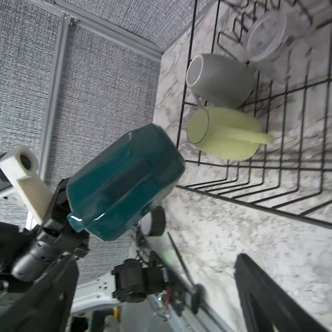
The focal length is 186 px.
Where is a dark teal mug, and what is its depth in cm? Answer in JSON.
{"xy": [123, 181], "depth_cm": 16.2}
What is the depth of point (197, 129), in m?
0.304
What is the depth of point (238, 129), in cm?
27.6
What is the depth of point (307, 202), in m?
0.264
